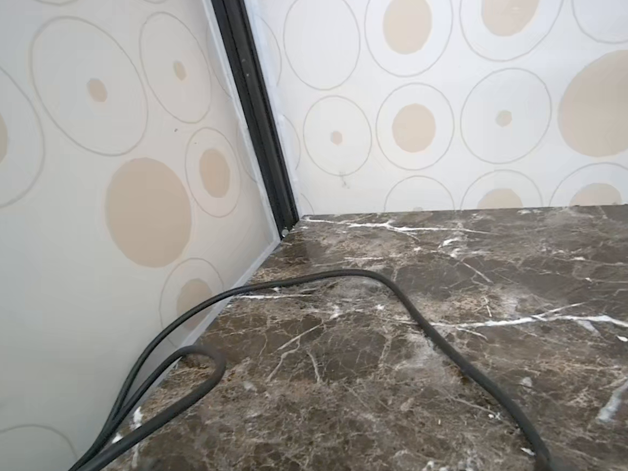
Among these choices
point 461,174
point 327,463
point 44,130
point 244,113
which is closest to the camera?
point 327,463

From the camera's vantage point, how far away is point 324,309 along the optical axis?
0.357 metres

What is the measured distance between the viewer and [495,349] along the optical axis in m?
0.261

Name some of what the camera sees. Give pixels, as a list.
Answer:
- black cable (450, 350)

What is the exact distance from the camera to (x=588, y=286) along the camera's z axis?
0.965ft

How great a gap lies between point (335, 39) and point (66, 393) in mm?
458

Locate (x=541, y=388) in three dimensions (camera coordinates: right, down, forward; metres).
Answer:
(0.153, 0.097, 0.223)

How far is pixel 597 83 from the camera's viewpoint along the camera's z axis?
15.56 inches

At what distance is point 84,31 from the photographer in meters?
0.350

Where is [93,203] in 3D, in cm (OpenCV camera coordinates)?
(-19.1, -2.4, 34.5)

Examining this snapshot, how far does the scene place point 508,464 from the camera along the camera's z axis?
7.43 inches

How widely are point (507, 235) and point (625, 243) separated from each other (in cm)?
10.8

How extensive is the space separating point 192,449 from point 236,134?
386 mm

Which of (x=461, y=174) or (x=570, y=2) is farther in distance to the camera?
(x=461, y=174)

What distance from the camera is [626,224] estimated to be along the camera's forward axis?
358mm

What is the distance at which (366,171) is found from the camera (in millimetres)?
545

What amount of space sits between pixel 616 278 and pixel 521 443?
19.2 cm

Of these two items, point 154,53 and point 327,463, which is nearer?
point 327,463
